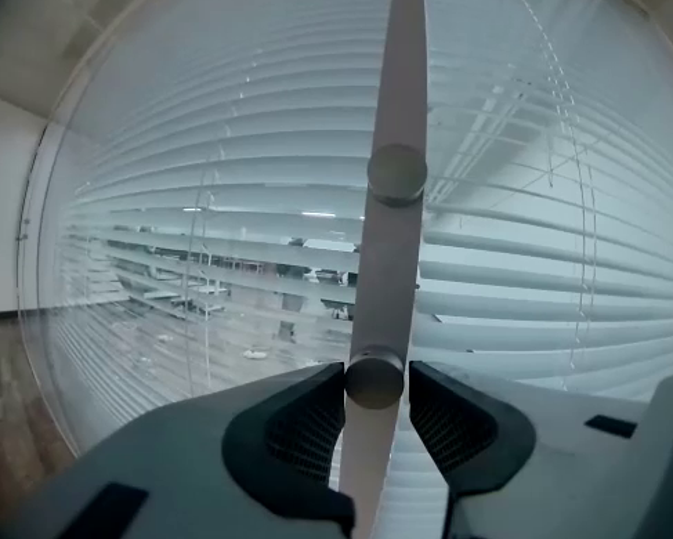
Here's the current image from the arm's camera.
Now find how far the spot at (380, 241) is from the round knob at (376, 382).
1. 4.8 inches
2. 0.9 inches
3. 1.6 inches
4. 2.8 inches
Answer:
4
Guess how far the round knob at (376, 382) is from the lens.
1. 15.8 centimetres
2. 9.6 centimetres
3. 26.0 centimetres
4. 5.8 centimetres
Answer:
2
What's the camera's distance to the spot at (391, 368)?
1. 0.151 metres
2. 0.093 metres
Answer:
2
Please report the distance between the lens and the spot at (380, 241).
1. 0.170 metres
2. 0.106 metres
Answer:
2
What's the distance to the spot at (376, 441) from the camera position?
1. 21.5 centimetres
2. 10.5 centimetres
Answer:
2
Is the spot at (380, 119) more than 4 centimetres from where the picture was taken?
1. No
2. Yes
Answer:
2
